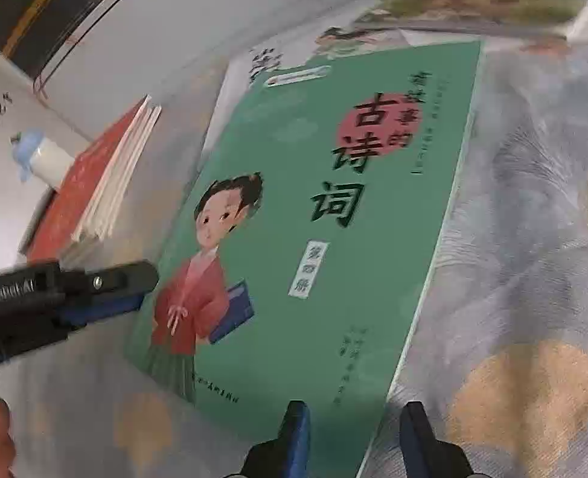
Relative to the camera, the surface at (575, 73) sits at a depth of 12 centimeters.
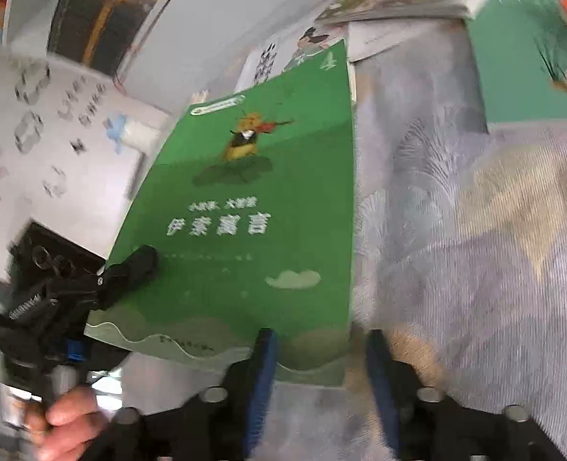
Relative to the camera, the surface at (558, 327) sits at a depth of 6 centimeters.
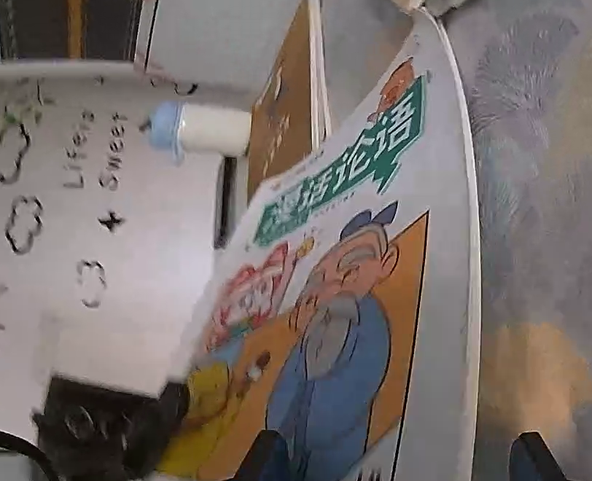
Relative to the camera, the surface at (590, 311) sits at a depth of 9 centimeters.
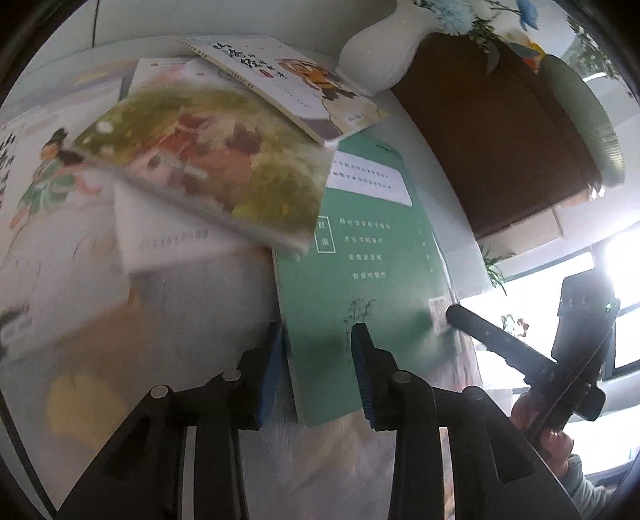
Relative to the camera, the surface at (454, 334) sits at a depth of 19 centimeters.
